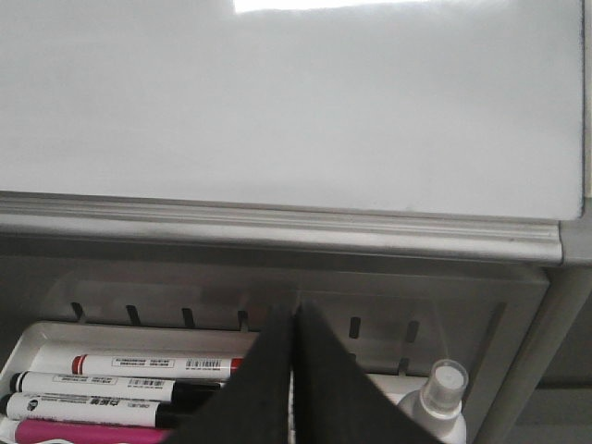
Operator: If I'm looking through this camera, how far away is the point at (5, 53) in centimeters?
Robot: Roughly 22.5 centimeters
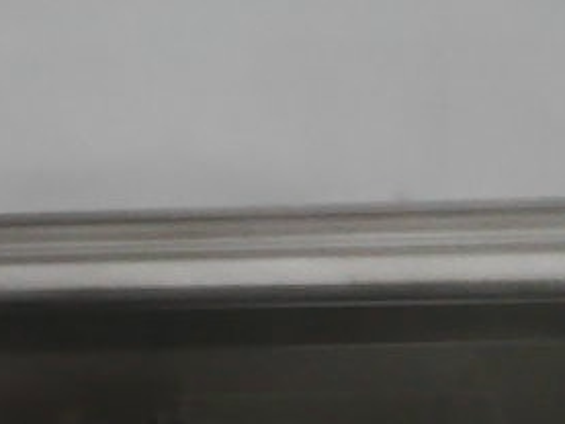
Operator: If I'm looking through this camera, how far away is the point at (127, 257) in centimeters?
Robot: Roughly 20.7 centimeters
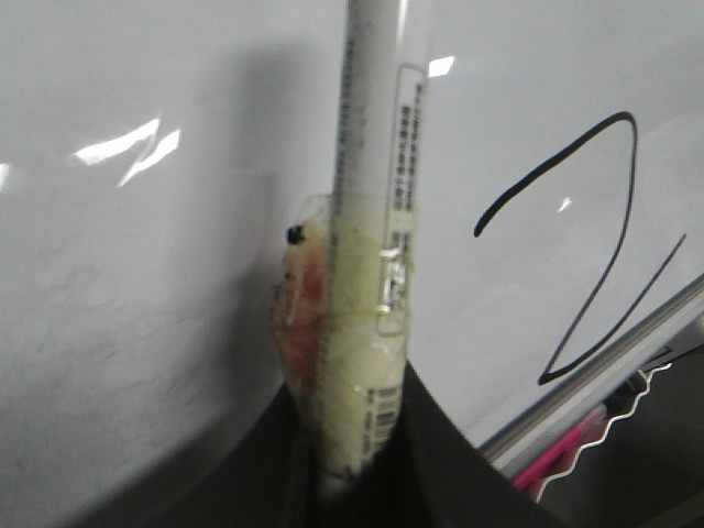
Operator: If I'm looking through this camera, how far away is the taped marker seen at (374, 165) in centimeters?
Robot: Roughly 8.7 centimeters
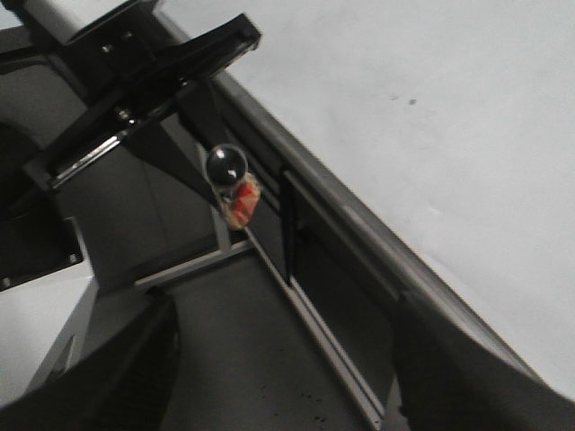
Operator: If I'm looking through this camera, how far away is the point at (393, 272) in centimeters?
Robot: Roughly 38.0 centimeters
